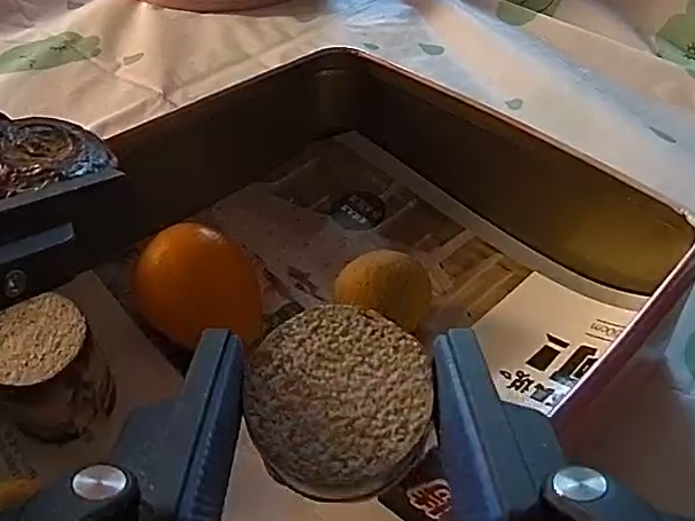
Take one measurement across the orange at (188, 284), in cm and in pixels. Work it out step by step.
Physical size: about 3.5 cm
Opposite edges: (132, 288), (257, 281)
Size in pixels = sqrt((257 - 132)^2 + (288 - 281)^2) = 125 px
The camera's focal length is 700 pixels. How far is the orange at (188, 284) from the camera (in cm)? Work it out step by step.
Depth = focal length * physical size / size in pixels = 700 * 3.5 / 125 = 19.6 cm
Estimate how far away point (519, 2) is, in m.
0.37
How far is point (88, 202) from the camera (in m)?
0.13
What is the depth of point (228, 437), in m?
0.10
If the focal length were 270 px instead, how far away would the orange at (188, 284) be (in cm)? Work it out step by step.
Depth = focal length * physical size / size in pixels = 270 * 3.5 / 125 = 7.6 cm
